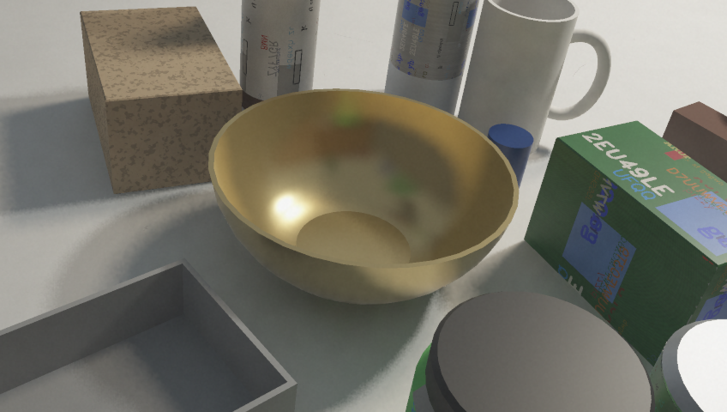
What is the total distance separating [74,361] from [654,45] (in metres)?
0.66

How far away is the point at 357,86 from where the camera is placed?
2.113ft

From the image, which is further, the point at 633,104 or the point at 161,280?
the point at 633,104

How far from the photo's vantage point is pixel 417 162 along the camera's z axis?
0.51 metres

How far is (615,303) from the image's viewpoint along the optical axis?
43.9 centimetres

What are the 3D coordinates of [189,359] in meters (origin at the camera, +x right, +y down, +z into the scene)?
(-0.088, 0.077, 0.385)

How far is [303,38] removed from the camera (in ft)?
1.81

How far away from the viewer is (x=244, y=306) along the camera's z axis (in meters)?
0.42

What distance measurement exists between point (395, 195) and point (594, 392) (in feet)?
0.87

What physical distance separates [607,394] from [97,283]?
11.24 inches

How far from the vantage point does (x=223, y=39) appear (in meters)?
0.68

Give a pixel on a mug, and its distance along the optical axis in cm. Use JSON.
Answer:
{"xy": [526, 65], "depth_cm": 53.6}

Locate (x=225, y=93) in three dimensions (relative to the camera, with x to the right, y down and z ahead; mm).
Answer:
(-86, -70, 475)

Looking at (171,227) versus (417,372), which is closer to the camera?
(417,372)

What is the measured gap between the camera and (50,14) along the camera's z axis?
682mm

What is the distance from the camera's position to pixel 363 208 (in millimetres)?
501

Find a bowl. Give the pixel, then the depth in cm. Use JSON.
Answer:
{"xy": [361, 192], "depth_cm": 50.7}

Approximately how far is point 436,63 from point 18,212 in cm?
30.7

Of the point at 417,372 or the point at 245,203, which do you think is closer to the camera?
the point at 417,372

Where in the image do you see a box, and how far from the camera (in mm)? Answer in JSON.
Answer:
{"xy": [156, 94], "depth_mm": 459}
